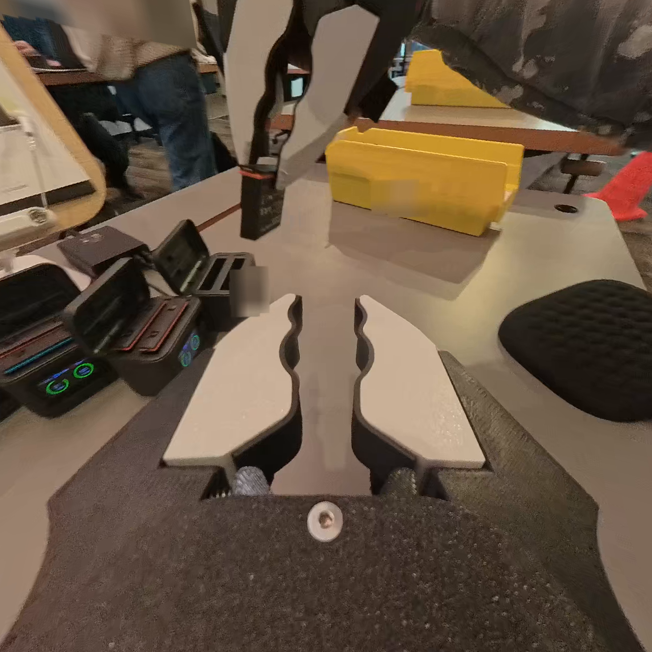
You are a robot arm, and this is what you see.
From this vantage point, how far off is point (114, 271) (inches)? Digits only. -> 8.5
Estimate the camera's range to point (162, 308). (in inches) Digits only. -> 9.7
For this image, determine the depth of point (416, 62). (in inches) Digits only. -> 26.8
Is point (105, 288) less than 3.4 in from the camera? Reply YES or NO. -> NO
